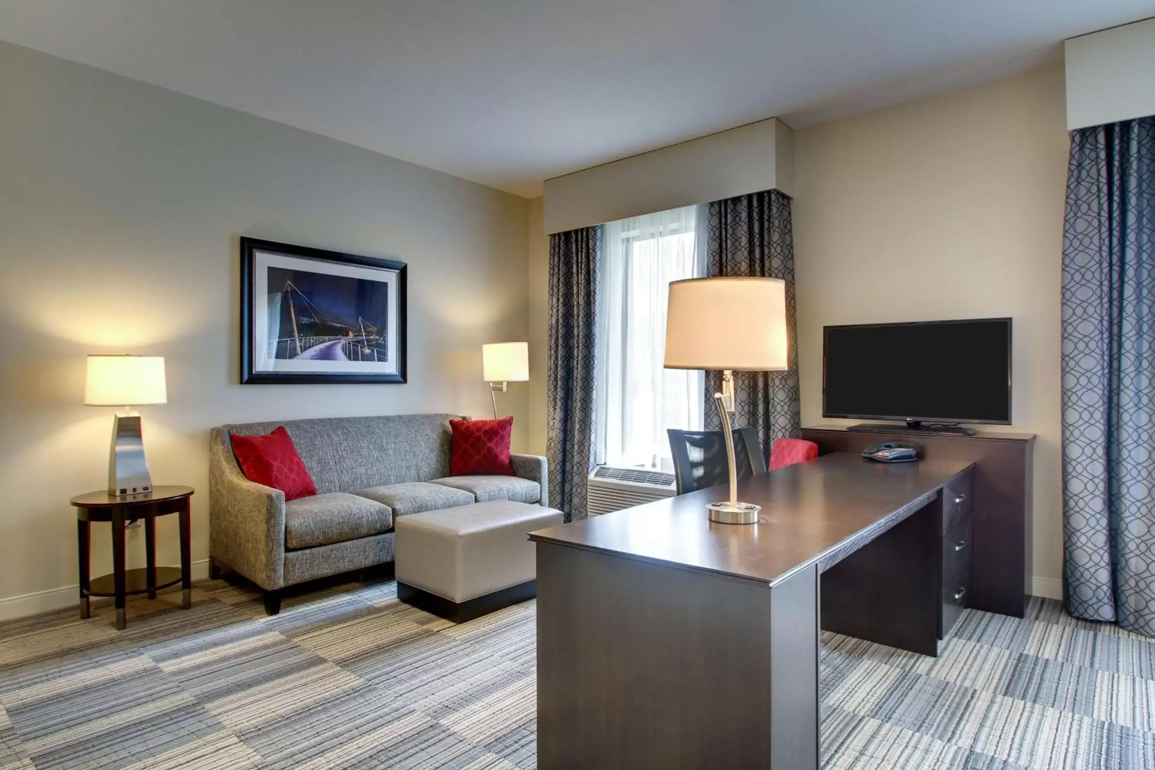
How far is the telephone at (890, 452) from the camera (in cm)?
316.0
